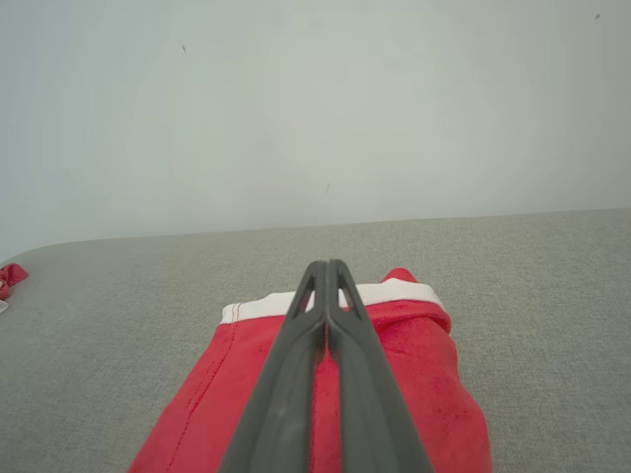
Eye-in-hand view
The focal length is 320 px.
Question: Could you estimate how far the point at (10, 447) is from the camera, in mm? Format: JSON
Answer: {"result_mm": 212}

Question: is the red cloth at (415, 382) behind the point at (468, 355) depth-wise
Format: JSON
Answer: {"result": false}

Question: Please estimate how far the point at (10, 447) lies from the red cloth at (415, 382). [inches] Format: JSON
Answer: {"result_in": 10.9}

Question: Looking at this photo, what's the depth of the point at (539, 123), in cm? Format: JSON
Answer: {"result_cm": 45.5}

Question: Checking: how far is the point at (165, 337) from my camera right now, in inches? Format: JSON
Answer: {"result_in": 10.9}

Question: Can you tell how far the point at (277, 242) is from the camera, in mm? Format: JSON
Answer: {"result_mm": 403}

